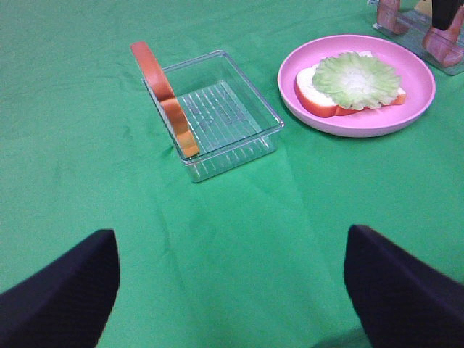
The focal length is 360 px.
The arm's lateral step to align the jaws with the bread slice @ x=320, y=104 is 12.6 centimeters to the right.
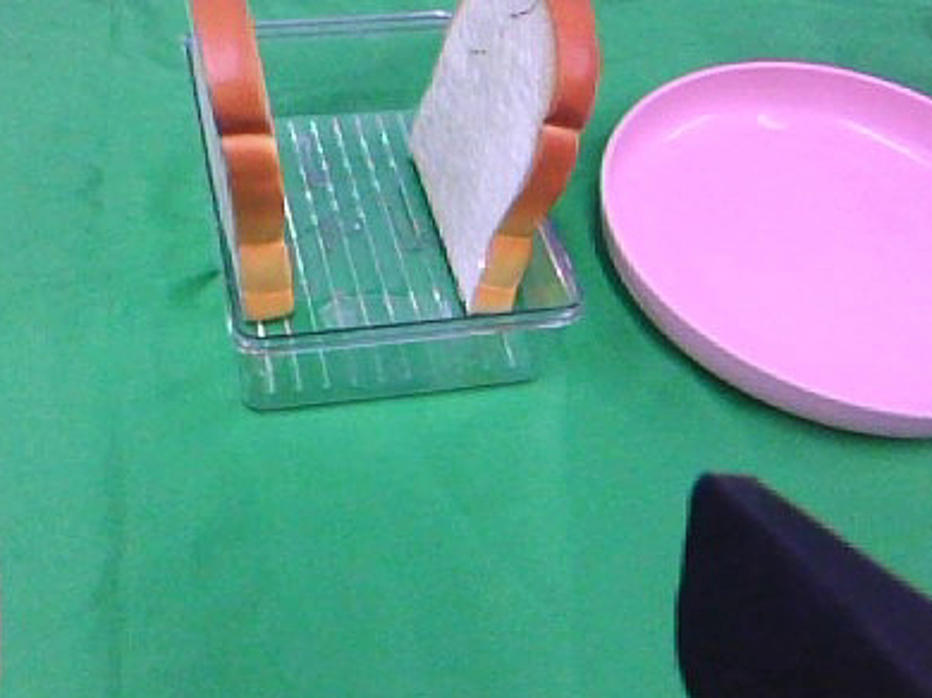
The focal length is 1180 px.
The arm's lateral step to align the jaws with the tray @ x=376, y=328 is 2.0 centimeters to the right.
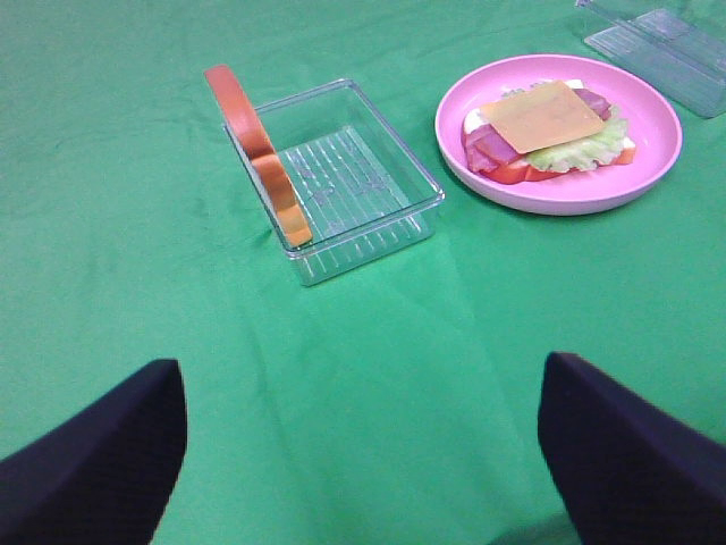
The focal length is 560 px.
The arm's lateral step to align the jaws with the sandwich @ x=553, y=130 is 17.3 centimeters to the right.
